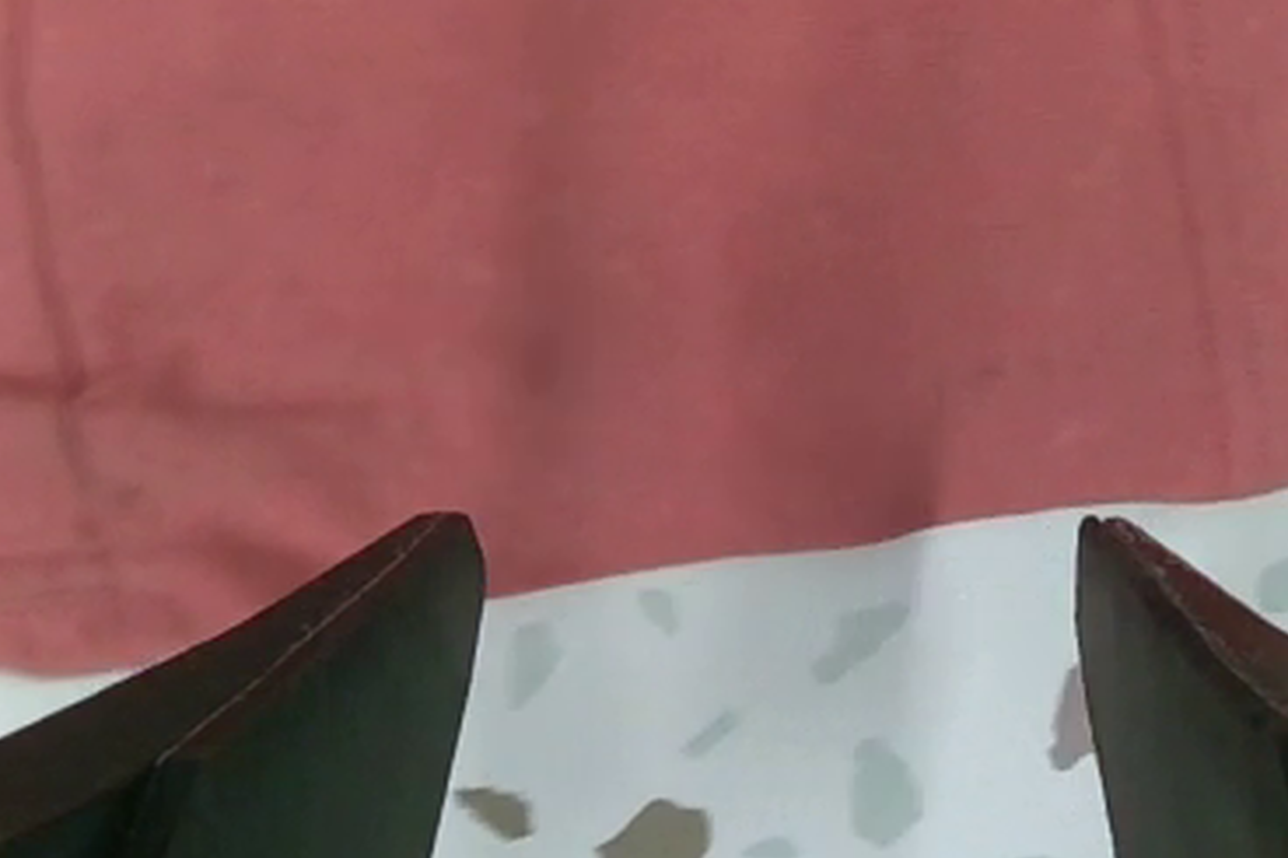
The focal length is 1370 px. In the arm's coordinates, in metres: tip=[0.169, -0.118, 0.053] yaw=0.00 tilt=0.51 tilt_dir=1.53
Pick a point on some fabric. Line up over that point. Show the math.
Fabric: pixel (572, 5)
Going straight down, the gripper lands at: (778, 372)
Error right in the picture ≈ -0.026 m
Error up in the picture ≈ 0.052 m
Picture right, in the arm's axes = (cos(yaw), sin(yaw)) = (cos(0.00), sin(0.00)) = (1.000, 0.000)
Picture up, in the arm's axes = (-sin(yaw), cos(yaw)) = (0.000, 1.000)
Move = error right × picture right + error up × picture up = -0.026 × (1.000, 0.000) + 0.052 × (0.000, 1.000) = (-0.026, 0.052) m
Target = tip + move = (0.169, -0.118) + (-0.026, 0.052) = (0.143, -0.066) m
Length of the move = √((-0.026)² + 0.052²) = 0.058 m
Lined up before the move (within 0.02 m)? 0.058 ≥ 0.02, so no
